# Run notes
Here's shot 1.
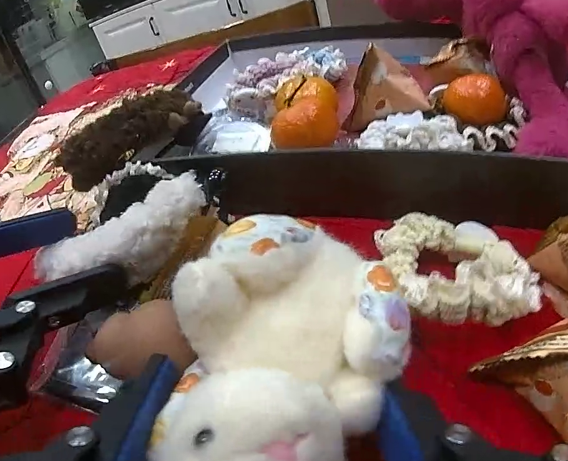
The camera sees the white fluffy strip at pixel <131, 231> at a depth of 14.1 cm.
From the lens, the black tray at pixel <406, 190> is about 16.6 cm away.
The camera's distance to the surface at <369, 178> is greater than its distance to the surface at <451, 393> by 5.4 cm.
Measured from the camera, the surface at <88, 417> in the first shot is 13.4 cm away.
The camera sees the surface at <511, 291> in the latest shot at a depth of 11.6 cm.
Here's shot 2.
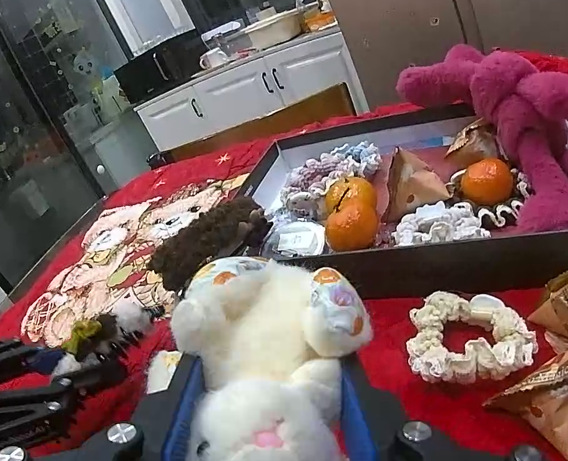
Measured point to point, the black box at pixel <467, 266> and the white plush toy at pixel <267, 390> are 15.3 cm apart.
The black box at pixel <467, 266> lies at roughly 19.8 cm from the camera.
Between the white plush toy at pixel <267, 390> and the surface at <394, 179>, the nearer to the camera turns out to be the white plush toy at pixel <267, 390>.
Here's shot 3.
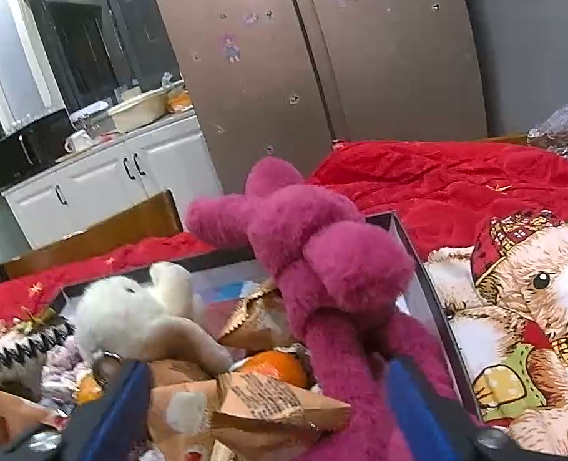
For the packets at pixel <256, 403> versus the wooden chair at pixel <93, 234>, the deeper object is the wooden chair.
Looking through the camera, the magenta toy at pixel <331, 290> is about 15.9 cm away.
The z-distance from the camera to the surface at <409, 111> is 109.5 cm.
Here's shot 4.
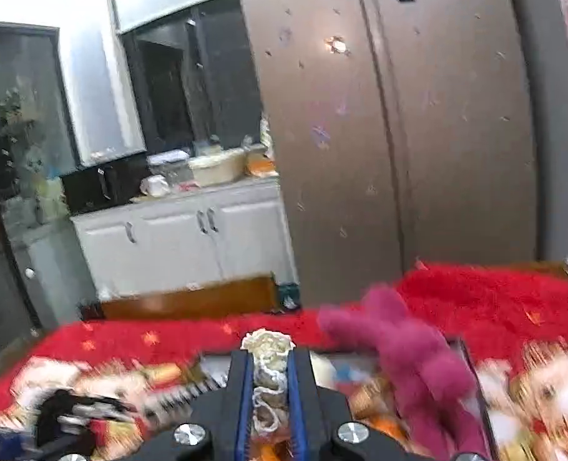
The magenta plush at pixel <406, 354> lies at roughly 29.7 cm from the camera.
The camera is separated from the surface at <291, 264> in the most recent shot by 186.4 cm.
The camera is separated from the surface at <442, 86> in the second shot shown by 30.2 cm.
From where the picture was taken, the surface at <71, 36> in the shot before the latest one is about 179.7 cm away.
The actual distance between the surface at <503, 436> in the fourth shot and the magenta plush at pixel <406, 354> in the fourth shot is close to 13.2 cm.
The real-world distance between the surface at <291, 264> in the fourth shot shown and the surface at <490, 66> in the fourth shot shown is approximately 126.3 cm.
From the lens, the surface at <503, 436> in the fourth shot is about 27.1 cm away.
